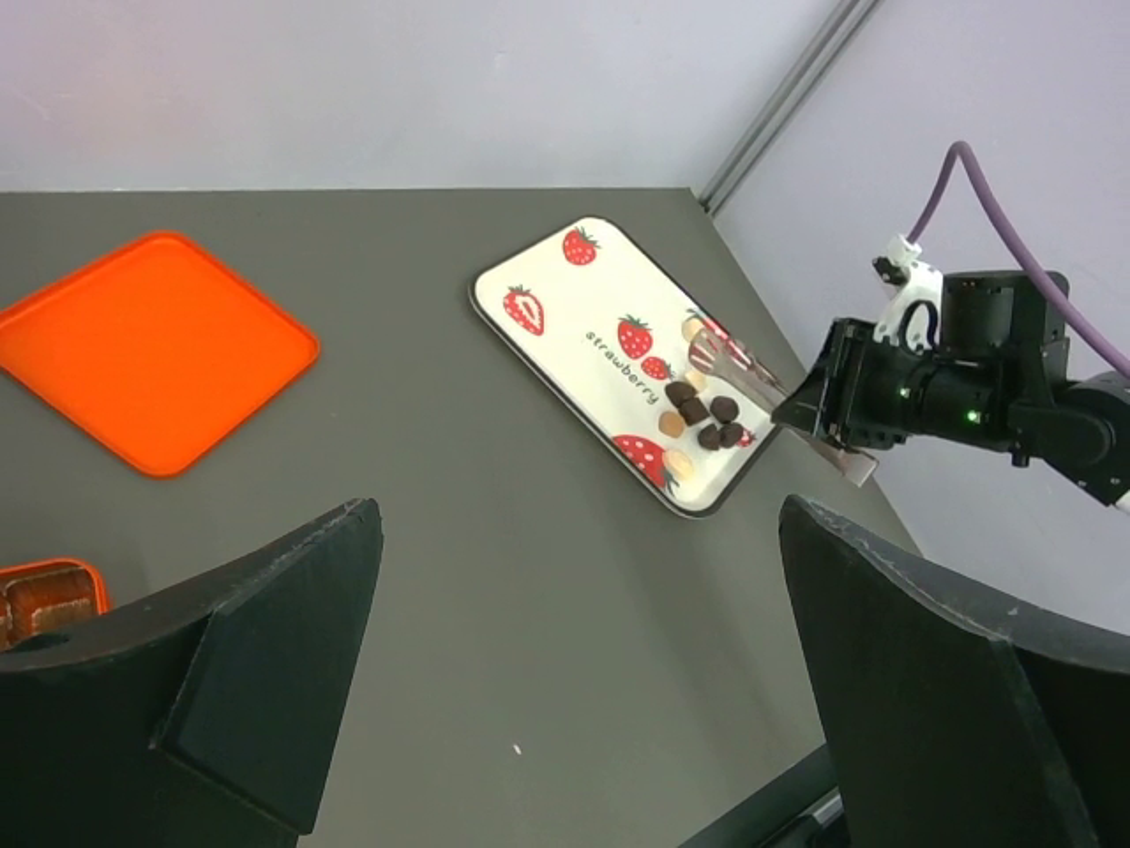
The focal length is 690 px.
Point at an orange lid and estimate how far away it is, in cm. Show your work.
Pixel: (150, 345)
Opposite edges: (65, 279), (245, 419)
Size in pixels = sqrt((245 - 65)^2 + (419 - 279)^2) = 228 px
Real size: about 18.7 cm
Distance from the camera = focal length * real size / size in pixels = 690 * 18.7 / 228 = 56.6 cm
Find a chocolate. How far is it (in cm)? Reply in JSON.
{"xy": [724, 407], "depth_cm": 78.1}
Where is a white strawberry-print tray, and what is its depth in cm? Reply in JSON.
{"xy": [594, 317], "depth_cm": 79.3}
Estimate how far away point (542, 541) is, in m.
0.624
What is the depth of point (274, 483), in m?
0.551
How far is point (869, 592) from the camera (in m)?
0.103
